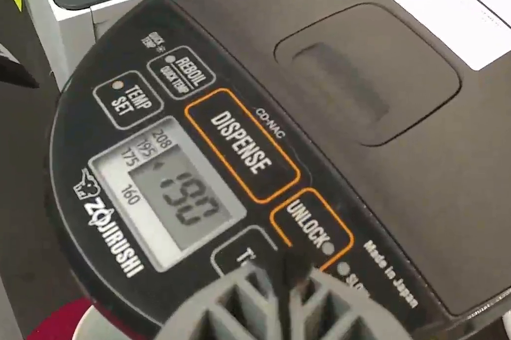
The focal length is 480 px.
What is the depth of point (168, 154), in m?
0.153
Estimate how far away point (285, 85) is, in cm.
17.2
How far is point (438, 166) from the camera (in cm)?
16.3
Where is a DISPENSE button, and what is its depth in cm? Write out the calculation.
Location: (242, 144)
Endpoints: (220, 161), (264, 127)
Span in the image = sqrt((264 - 220)^2 + (161 - 127)^2) = 56 px
Actual span ≈ 1.9 cm
Depth = focal length * actual span / span in the image = 480 * 1.9 / 56 = 16.3 cm
